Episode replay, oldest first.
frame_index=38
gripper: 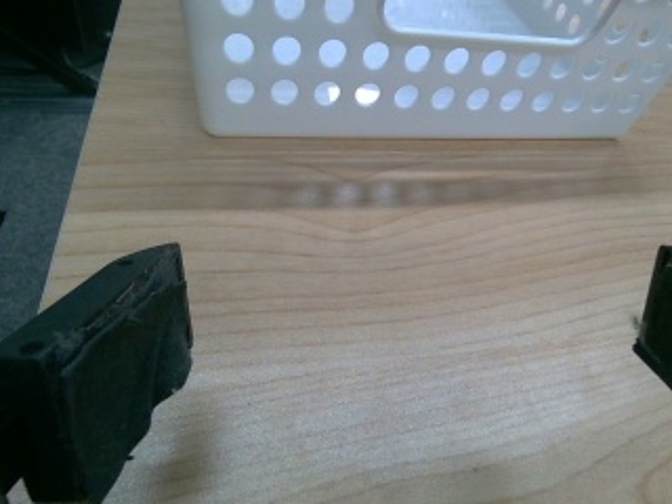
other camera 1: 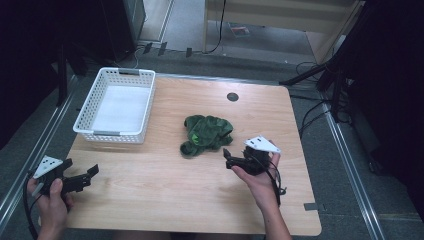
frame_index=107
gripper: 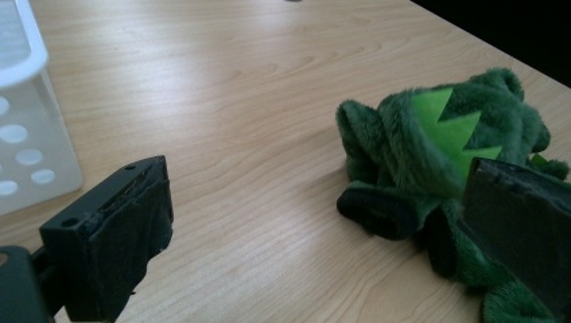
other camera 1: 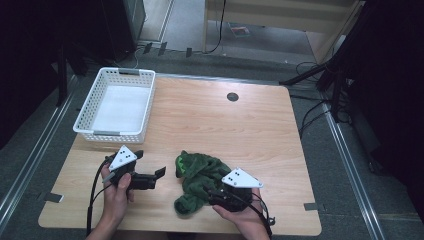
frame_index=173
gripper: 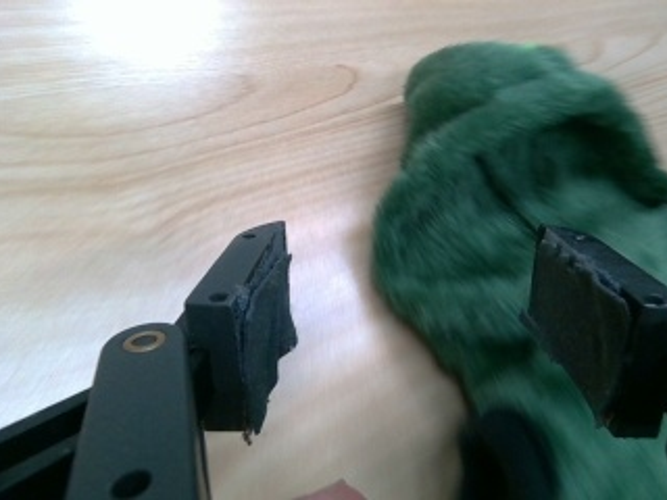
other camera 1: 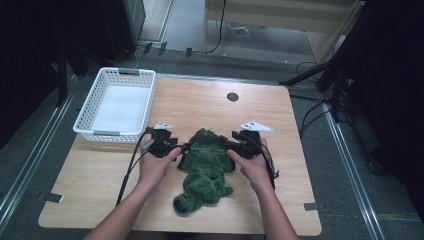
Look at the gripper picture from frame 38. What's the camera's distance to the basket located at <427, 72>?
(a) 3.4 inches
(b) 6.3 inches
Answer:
b
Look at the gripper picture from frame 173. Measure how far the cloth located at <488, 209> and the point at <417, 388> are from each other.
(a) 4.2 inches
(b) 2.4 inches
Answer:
b
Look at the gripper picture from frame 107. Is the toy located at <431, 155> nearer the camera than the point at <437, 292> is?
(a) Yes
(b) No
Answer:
a
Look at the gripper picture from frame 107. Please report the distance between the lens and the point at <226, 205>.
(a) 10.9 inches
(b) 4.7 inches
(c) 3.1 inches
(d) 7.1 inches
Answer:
d
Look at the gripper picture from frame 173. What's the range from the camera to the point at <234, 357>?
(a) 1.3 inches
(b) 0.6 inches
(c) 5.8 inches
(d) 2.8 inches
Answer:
d
